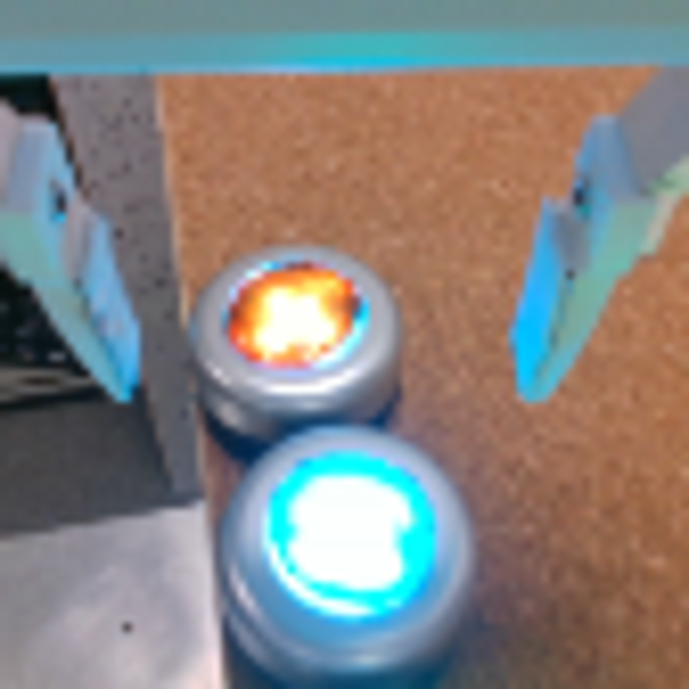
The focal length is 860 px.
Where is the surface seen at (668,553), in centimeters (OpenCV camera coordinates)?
(9.5, 6.3, 26.2)

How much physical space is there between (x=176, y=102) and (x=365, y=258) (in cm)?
12.9

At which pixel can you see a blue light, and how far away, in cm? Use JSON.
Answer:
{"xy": [340, 537], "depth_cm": 21.7}

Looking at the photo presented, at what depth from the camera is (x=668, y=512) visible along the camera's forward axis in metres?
0.271

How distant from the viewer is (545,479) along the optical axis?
0.277 m

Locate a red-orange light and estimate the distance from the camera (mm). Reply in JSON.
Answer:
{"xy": [282, 323], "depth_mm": 261}

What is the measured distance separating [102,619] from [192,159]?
18.42 inches

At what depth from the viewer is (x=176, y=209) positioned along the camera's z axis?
352mm

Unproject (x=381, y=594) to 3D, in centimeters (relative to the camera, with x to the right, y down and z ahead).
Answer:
(0.7, 6.1, 21.2)

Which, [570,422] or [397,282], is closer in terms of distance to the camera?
[570,422]

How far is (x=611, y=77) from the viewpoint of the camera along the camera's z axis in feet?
1.340

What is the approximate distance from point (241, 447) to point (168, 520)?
1.691 ft

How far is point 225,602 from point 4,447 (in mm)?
1729

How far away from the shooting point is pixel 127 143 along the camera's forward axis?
114.5 centimetres

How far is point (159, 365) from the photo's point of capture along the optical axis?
148.8 centimetres

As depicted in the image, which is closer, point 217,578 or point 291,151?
point 217,578

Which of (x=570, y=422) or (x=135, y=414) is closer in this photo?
(x=570, y=422)

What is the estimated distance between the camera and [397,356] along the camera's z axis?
0.268 metres

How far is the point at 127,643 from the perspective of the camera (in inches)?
27.21
